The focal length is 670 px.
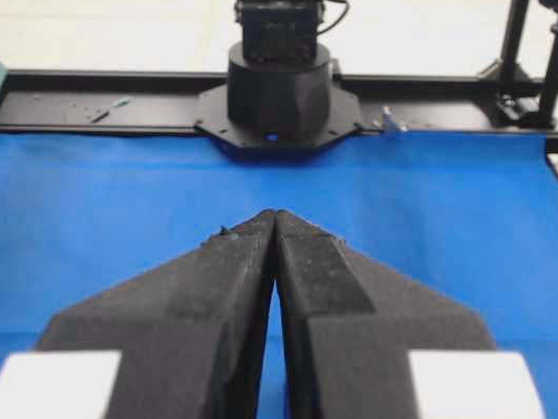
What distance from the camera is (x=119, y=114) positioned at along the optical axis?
853 mm

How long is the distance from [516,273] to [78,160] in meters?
0.476

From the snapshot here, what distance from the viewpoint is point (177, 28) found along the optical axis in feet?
7.985

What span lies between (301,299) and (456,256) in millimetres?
540

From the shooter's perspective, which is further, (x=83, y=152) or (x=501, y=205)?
(x=83, y=152)

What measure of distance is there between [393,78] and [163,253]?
466mm

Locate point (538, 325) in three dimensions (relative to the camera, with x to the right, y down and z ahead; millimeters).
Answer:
(210, 93, 543)

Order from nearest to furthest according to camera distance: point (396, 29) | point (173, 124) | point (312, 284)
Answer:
point (312, 284) < point (173, 124) < point (396, 29)

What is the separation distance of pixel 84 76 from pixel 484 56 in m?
1.601

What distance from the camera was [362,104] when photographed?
885 mm

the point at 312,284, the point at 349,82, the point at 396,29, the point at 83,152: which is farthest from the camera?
the point at 396,29

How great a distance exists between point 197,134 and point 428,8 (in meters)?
2.042

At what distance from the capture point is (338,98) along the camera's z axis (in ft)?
2.744

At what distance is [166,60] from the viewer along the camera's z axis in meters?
2.173

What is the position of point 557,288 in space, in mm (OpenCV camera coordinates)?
(241, 68, 582)

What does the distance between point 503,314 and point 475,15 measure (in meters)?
2.206

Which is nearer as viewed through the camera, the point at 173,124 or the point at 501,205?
the point at 501,205

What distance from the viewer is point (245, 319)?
0.376 feet

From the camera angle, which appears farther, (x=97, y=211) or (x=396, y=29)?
(x=396, y=29)

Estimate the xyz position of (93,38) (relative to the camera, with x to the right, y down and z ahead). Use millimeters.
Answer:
(-651, -601, 2326)

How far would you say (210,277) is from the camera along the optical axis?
11.0cm

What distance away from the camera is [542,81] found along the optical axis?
922mm

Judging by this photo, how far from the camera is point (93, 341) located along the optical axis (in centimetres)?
8.9
